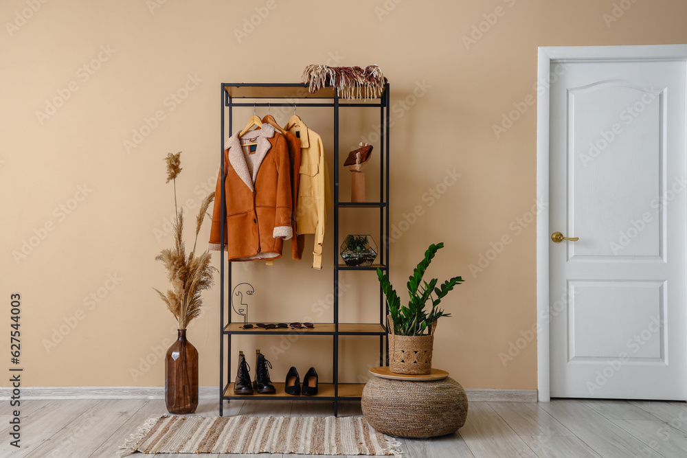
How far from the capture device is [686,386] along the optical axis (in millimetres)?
2979

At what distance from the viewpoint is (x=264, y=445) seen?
226cm

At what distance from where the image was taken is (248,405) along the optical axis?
2.91 m

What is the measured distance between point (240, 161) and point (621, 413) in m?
2.43

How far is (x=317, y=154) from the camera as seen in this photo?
2768 mm

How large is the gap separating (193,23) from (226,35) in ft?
0.67

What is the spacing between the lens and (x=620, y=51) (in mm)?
3004

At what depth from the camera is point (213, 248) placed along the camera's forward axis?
2.85 m

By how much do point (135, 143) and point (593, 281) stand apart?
2.79 metres

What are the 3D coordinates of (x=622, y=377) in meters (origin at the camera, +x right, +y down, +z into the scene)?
(1.61, 0.85, 3.00)

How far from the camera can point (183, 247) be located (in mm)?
2811

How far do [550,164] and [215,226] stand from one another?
196 centimetres

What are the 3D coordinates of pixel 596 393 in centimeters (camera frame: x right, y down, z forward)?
(146, 95, 301)

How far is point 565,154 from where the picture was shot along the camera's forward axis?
3.06 metres

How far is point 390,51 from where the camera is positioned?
3.05 m

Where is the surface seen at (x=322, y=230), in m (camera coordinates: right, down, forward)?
(-0.11, 0.01, 2.73)

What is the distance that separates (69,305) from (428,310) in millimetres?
2099

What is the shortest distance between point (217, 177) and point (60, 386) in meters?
1.51
